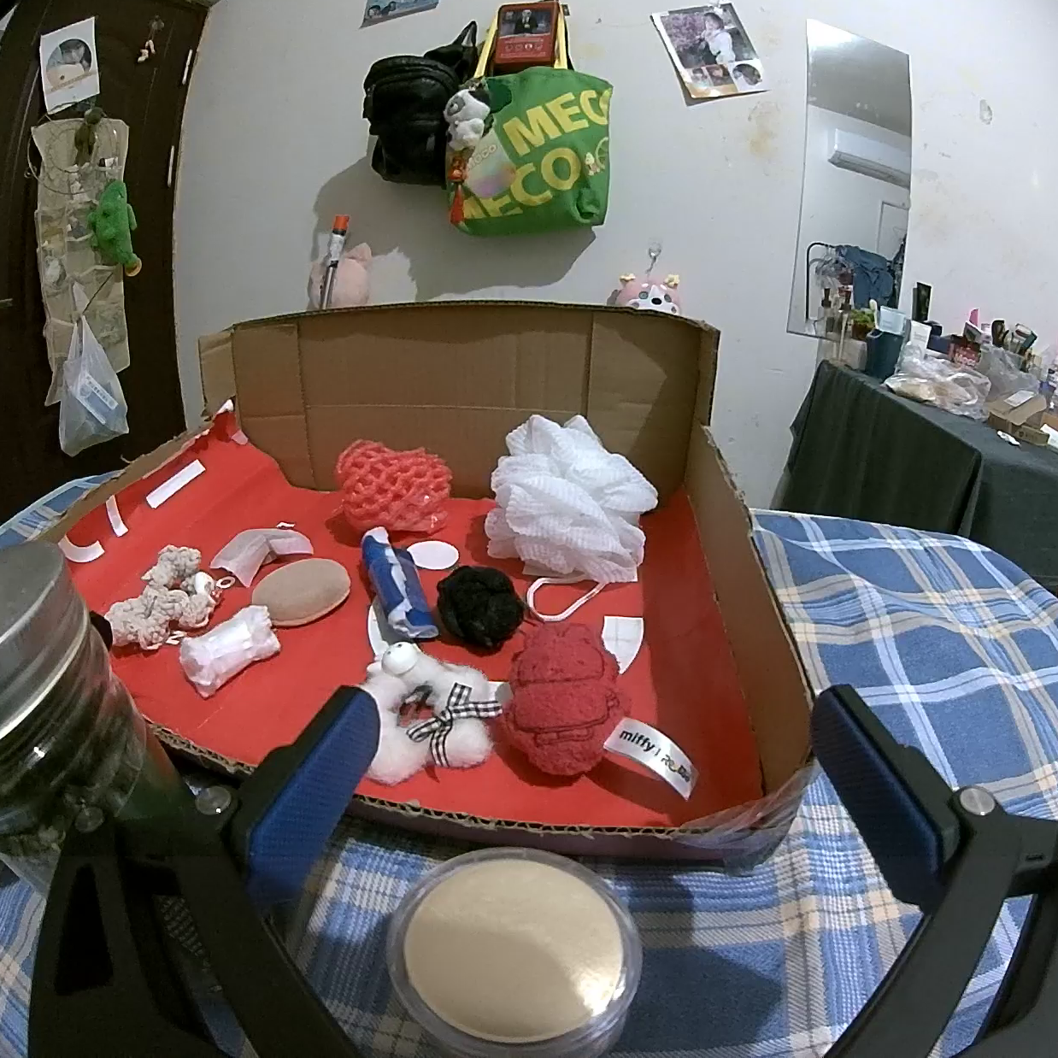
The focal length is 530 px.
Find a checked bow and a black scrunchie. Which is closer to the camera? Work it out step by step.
Checked bow: at (430, 717), depth ≈ 17.9 cm
Black scrunchie: at (479, 608), depth ≈ 22.4 cm
Comparison: 17.9 < 22.4
Closer to the camera: checked bow
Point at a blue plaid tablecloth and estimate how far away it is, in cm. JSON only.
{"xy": [977, 657], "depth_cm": 23.1}
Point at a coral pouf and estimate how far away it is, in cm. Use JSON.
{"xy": [393, 488], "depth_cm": 28.7}
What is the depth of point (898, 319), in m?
0.960
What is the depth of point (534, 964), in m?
0.060
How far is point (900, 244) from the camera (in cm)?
97.9
